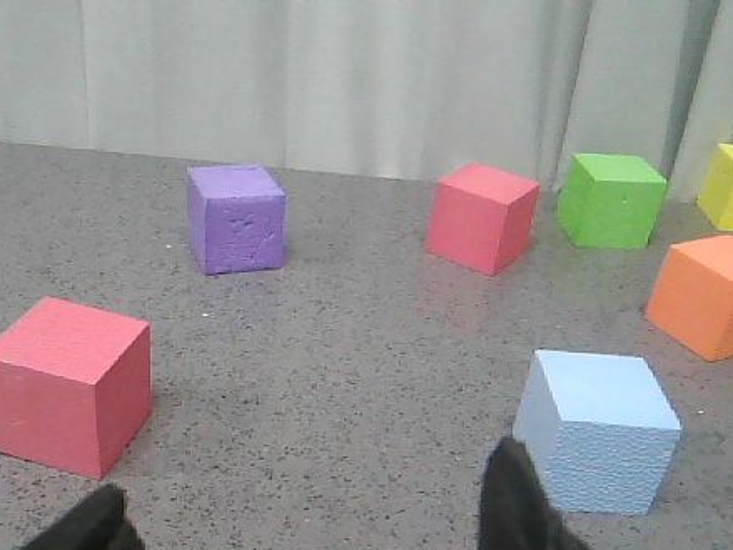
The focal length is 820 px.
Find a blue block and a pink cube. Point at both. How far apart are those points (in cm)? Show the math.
Blue block: at (596, 425), depth ≈ 39.5 cm
Pink cube: at (65, 371), depth ≈ 38.7 cm
Offset in the image plane ≈ 25.4 cm
Depth offset = 39.5 − 38.7 = 0.8 cm
Distance = √(offset in the image plane² + depth offset²) = √(25.4² + 0.8²) = 25.4 cm
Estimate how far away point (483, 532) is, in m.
0.117
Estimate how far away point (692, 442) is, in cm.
48.3
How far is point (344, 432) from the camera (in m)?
0.464
